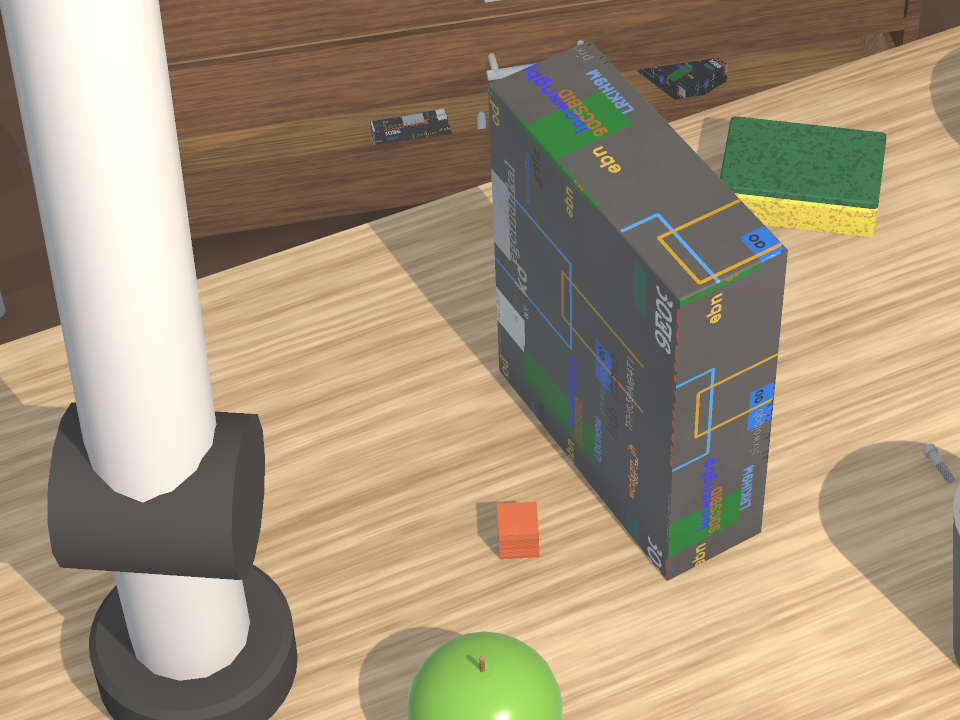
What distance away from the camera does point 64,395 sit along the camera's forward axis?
135.7 cm

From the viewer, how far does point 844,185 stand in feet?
4.60

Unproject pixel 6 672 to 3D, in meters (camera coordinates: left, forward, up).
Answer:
(0.244, 1.237, -0.161)

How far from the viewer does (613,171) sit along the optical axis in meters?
1.15

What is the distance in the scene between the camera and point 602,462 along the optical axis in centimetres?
127.1

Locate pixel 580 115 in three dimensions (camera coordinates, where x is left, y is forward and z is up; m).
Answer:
(-0.049, 1.174, 0.119)

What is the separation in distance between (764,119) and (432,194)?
1300 millimetres

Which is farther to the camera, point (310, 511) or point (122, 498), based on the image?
point (310, 511)

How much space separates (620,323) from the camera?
116.8cm

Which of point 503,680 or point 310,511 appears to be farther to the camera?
point 310,511

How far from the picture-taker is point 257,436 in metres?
1.13

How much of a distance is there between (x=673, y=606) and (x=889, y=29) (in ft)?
5.33

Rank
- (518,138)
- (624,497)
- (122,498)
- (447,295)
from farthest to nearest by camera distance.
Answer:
1. (447,295)
2. (624,497)
3. (518,138)
4. (122,498)

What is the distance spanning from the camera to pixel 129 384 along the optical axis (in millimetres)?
1032

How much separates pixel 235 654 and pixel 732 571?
26.6 centimetres

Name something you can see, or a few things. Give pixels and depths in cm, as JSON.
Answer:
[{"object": "sponge", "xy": [806, 174], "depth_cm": 140.9}, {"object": "box", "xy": [634, 306], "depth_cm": 114.3}]

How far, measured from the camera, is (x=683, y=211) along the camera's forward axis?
112.9 cm

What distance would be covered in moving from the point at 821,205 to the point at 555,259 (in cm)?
25.5
